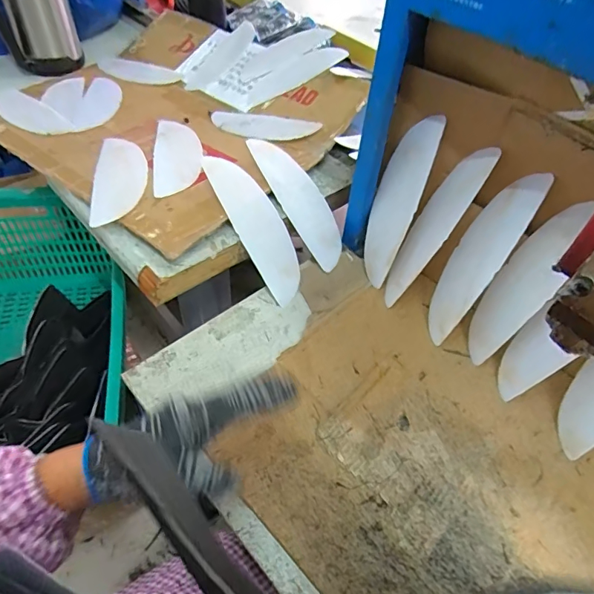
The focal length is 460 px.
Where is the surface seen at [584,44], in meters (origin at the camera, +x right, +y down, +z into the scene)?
(0.223, -0.196, 0.353)

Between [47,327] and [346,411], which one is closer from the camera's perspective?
[346,411]

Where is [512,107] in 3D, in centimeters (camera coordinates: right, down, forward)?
(23.0, -20.3, 48.6)

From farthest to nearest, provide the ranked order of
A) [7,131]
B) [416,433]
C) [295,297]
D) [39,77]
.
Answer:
1. [39,77]
2. [7,131]
3. [295,297]
4. [416,433]

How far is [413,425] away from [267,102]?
60.1 cm

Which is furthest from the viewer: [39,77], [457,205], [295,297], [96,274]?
[96,274]

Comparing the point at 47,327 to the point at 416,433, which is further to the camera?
the point at 47,327

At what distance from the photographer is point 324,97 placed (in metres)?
0.791

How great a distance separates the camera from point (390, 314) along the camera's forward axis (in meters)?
0.609

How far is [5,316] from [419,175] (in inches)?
35.96

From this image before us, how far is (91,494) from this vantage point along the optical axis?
0.322 m

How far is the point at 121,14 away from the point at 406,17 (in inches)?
33.71

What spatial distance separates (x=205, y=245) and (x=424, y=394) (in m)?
0.330

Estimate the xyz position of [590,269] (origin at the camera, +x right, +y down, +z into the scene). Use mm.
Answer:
(127, -12, 196)

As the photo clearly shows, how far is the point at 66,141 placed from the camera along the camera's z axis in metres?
0.722

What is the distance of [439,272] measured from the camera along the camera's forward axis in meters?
0.625

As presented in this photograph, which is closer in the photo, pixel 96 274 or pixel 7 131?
pixel 7 131

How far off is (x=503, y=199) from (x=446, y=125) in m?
0.111

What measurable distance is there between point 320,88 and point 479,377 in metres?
0.552

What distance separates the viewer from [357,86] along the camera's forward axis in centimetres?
77.9

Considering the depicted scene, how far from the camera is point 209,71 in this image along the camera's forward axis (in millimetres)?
867

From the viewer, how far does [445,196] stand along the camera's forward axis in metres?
0.573

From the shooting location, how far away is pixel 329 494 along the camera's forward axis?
0.452 meters
